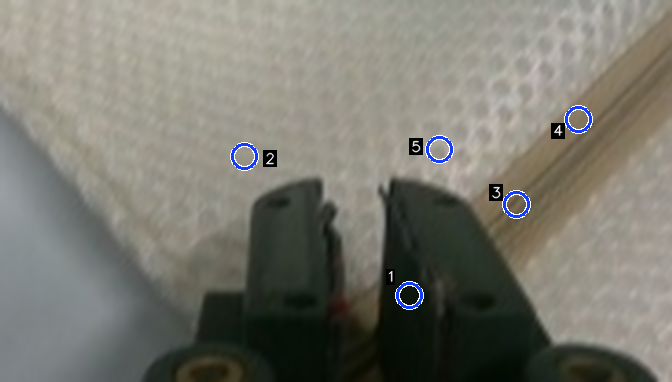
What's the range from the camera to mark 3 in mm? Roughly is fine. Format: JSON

{"result_mm": 116}

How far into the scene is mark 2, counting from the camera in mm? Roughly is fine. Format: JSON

{"result_mm": 110}

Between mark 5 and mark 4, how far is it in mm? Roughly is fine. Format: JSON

{"result_mm": 28}

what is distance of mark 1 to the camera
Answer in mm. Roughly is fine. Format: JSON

{"result_mm": 84}

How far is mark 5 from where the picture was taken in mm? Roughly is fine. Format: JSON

{"result_mm": 113}

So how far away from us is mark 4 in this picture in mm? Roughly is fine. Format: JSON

{"result_mm": 127}

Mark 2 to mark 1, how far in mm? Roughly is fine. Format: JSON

{"result_mm": 37}

